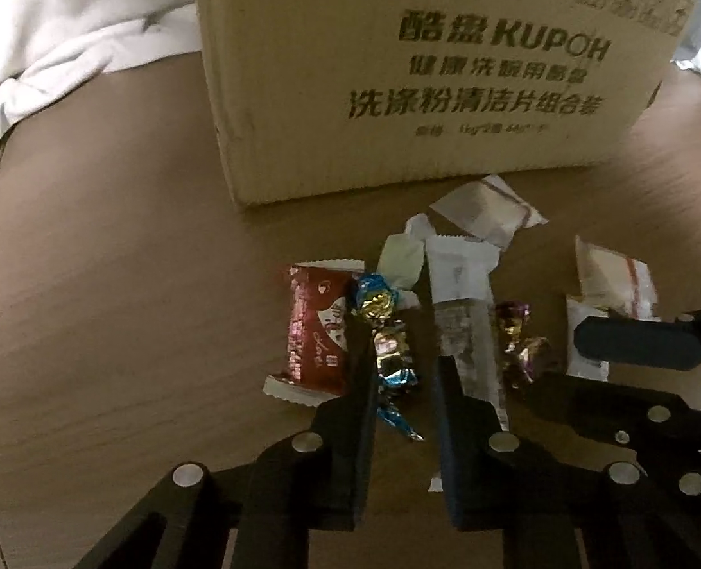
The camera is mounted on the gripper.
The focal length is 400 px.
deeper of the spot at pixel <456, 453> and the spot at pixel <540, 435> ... The spot at pixel <540, 435>.
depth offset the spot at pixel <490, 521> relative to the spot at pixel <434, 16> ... -4.7 centimeters.
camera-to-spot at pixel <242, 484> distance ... 7.4 centimeters.
